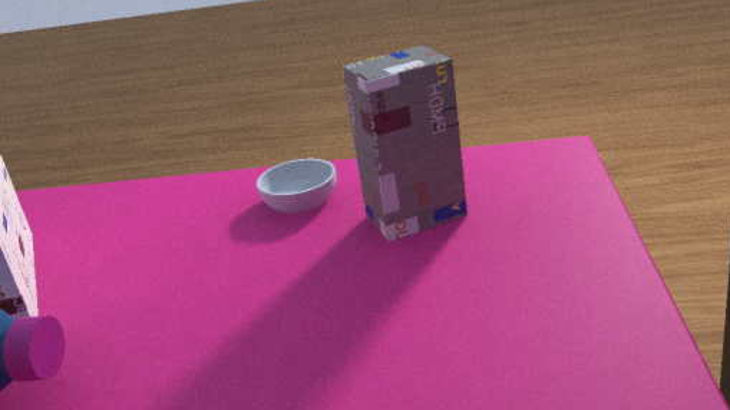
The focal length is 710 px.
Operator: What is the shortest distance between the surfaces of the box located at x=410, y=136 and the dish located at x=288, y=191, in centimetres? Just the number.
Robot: 3.3
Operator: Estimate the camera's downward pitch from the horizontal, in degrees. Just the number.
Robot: 28
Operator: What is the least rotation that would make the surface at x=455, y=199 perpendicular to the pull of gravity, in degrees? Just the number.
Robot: 90
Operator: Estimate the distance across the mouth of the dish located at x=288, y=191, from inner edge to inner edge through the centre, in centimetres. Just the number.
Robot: 5.3
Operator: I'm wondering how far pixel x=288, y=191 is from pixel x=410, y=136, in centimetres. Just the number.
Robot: 13.4
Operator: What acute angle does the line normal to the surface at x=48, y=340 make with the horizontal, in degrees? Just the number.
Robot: 0
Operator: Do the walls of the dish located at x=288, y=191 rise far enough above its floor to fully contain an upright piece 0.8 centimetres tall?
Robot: Yes.
